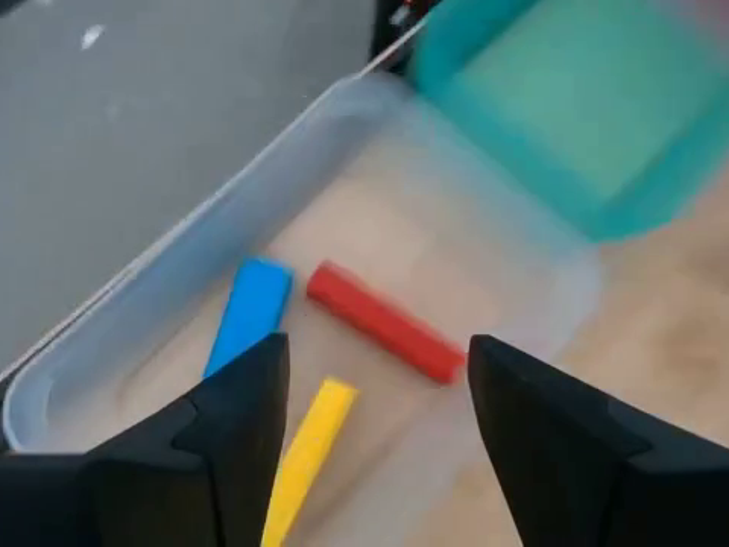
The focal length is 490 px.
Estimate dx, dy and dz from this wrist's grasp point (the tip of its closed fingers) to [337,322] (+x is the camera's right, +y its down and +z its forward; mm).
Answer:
(-16, 3, 125)

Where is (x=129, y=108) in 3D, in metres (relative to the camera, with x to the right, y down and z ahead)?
(-0.123, -0.086, 0.250)

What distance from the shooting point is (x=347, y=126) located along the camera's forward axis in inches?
8.77

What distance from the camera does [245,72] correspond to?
10.27 inches

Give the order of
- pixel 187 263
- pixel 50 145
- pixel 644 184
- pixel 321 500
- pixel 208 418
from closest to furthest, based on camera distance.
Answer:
pixel 208 418 → pixel 187 263 → pixel 321 500 → pixel 50 145 → pixel 644 184

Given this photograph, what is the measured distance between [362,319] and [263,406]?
14.6cm

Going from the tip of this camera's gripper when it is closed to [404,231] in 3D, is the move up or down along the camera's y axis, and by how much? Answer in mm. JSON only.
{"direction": "up", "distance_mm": 41}

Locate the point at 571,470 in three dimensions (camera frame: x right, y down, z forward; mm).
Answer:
(29, 28, 70)

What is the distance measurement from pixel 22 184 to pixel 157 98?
0.081 meters

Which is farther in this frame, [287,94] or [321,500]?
[287,94]

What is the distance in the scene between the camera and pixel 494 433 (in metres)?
0.095

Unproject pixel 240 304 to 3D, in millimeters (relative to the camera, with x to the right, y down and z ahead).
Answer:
(-55, 14, 216)

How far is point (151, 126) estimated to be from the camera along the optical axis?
9.79 inches

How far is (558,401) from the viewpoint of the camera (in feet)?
0.244

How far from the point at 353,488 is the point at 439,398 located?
56mm

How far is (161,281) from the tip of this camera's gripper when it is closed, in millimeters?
114

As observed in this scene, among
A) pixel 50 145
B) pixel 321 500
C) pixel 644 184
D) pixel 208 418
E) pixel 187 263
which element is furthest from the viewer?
pixel 644 184

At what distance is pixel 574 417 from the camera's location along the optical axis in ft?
0.229

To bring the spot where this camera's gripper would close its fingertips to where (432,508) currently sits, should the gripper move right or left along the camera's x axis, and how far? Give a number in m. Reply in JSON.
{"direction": "right", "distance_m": 0.026}

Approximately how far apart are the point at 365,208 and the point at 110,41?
16.7 cm

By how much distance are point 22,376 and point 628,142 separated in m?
0.300

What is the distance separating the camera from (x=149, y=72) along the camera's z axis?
25.6 centimetres

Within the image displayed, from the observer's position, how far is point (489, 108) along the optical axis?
0.268 metres

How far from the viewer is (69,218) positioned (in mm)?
234

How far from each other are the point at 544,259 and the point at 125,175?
21.6 cm

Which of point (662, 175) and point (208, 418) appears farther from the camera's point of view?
point (662, 175)
